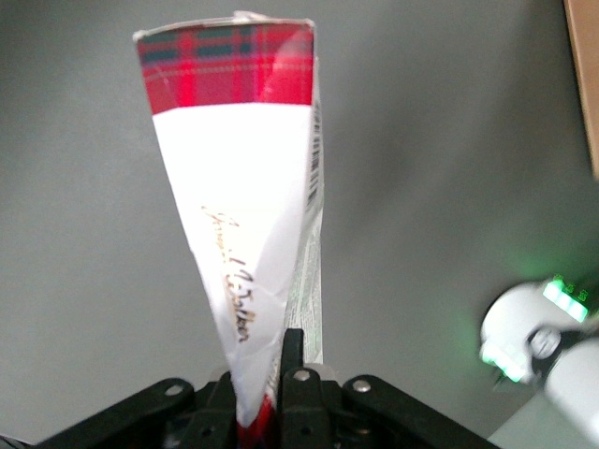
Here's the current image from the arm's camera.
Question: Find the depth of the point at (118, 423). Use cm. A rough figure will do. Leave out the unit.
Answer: 9

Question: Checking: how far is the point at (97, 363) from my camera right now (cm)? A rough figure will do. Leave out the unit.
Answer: 60

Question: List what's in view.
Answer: Tartan-topped white package, black gripper, white equipment with green lights, grey surface, brown edge

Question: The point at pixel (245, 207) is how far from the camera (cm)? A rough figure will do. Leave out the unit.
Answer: 9

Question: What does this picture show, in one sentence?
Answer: A black robot gripper holds up a white package with a red plaid top against a grey background.

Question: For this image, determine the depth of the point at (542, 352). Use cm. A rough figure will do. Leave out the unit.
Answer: 55

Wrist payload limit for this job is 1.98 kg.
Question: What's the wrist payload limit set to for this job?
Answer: The wrist payload limit is 1.98 kg.

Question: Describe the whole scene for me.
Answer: A black gripper at the bottom of the frame is holding an upright white package with a red tartan band at the top and script lettering down its face. Behind it is a plain grey surface. At the right there is white rounded equipment with glowing green lights, and a brown edge shows in the upper corner.

